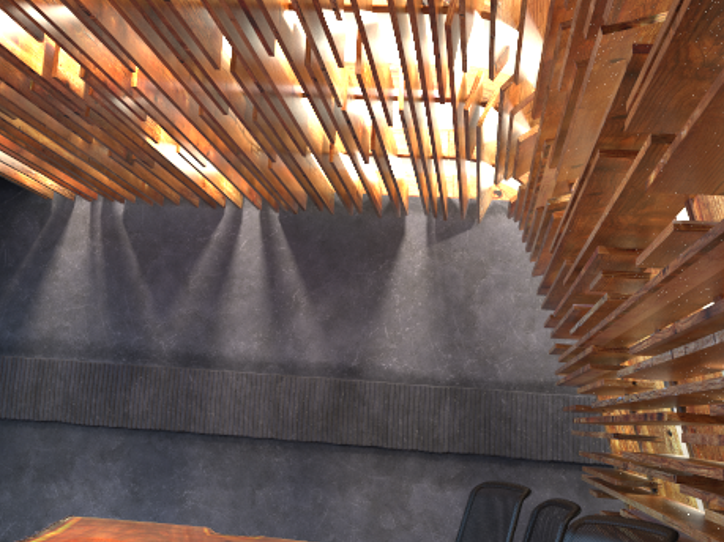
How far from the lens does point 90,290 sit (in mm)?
10568

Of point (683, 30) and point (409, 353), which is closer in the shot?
point (683, 30)

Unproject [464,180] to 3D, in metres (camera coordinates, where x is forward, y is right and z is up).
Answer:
(9.00, 0.66, 0.58)

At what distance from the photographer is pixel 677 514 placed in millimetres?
5173

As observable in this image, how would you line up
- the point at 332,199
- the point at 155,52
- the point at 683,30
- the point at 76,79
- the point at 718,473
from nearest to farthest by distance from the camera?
the point at 683,30, the point at 718,473, the point at 155,52, the point at 76,79, the point at 332,199

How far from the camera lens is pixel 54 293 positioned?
10581mm

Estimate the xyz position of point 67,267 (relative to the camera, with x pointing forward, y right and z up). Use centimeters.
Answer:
(1060, -224, 2)

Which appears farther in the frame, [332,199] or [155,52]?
[332,199]

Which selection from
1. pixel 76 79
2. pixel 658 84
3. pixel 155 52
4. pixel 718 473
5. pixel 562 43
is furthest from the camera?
pixel 76 79

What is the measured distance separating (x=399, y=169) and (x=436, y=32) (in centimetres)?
383

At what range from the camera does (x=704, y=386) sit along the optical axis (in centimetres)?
352

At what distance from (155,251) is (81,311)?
71cm

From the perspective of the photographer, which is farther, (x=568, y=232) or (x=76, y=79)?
(x=76, y=79)

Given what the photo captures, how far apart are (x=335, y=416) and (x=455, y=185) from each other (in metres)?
1.89

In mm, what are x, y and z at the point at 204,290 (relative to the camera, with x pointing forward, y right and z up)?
(10495, -1177, -146)

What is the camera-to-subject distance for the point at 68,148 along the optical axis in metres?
8.25

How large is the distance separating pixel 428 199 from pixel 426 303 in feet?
2.51

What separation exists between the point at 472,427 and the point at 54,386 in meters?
3.06

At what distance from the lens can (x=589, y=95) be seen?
14.1 ft

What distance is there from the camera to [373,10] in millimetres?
5578

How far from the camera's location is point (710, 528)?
4482 mm

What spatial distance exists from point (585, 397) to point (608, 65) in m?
6.45

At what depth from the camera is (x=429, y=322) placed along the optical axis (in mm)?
10350
